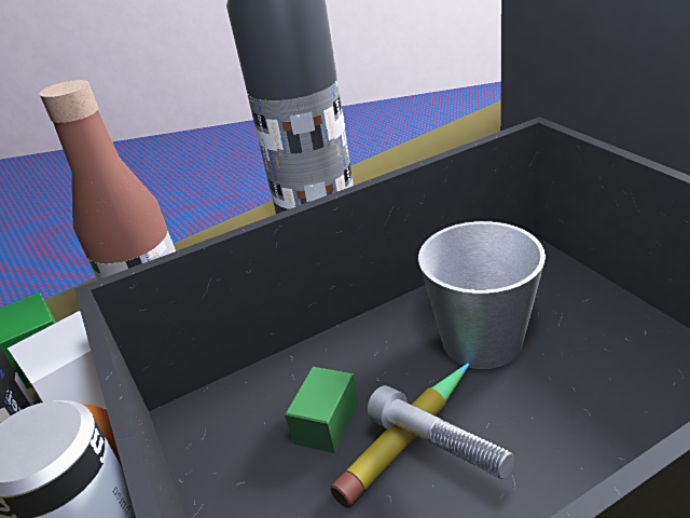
Estimate depth: the marker at (389, 445). Roughly is fine.

about 15 inches

Estimate depth: the point at (67, 454). Roughly is fine.

about 11 inches

Estimate depth: the block at (322, 409). Roughly is fine.

about 16 inches

Estimate depth: the point at (478, 134). Roughly is fine.

about 32 inches

Estimate depth: the point at (623, 8). Roughly is fine.

about 22 inches

Estimate depth: the cube at (60, 364). Roughly is fine.

about 18 inches

